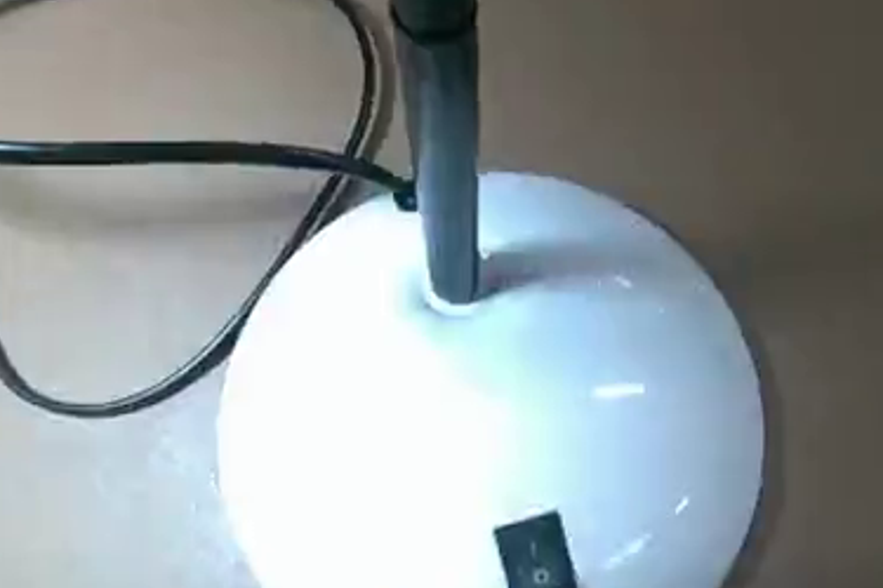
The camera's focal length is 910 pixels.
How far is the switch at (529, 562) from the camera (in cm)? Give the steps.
True size ≈ 1.5 cm
Opposite edges: (505, 569), (568, 553)
Apparent size = √((568 − 505)² + (569 − 553)²) = 65 px
Distance = focal length × true size / apparent size = 910 × 1.5 / 65 = 21.0 cm
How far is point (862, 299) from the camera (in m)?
0.253
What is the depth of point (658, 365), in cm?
23.5
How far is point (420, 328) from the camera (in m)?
0.233
